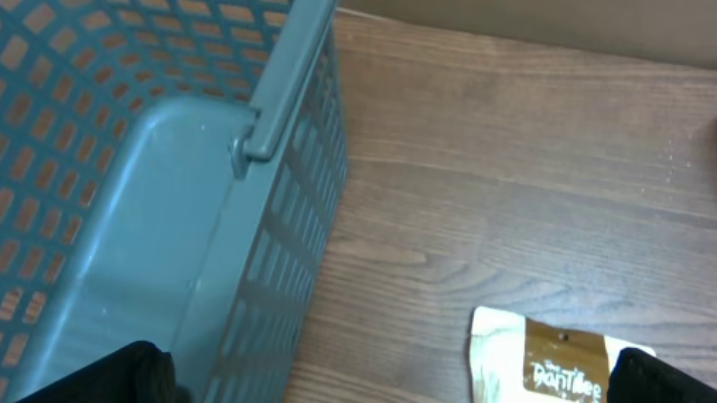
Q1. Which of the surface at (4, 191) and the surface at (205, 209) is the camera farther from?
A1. the surface at (205, 209)

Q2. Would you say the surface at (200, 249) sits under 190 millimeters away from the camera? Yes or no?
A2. no

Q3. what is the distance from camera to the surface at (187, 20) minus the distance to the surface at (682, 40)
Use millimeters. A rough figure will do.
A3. -70 millimeters

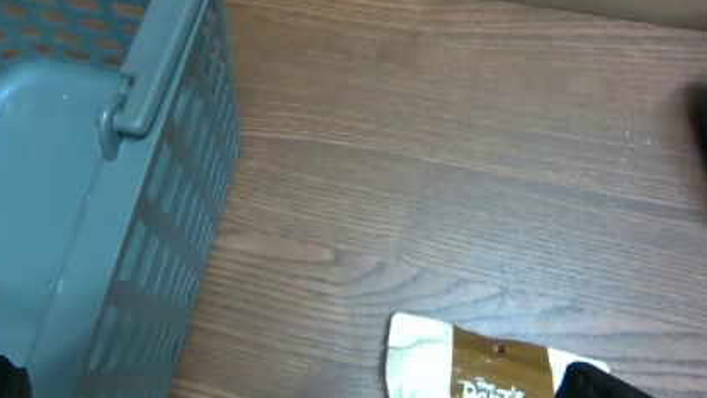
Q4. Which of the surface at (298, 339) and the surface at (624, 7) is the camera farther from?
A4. the surface at (624, 7)

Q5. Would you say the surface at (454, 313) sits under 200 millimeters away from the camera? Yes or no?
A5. no

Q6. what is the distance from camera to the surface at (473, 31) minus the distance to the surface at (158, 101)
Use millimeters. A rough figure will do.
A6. 330 millimeters

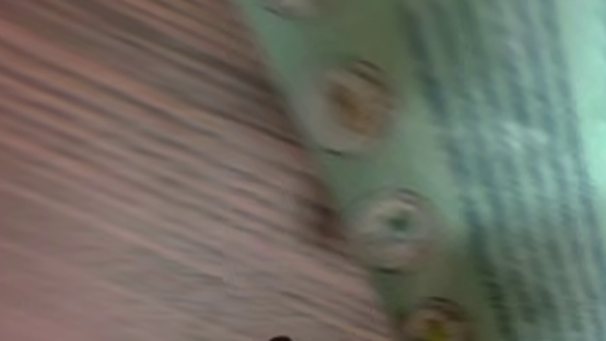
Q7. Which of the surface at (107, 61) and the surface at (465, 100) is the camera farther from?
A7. the surface at (107, 61)

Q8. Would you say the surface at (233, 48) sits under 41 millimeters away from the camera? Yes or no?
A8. no

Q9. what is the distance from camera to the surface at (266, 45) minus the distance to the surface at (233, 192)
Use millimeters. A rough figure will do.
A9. -36 millimeters

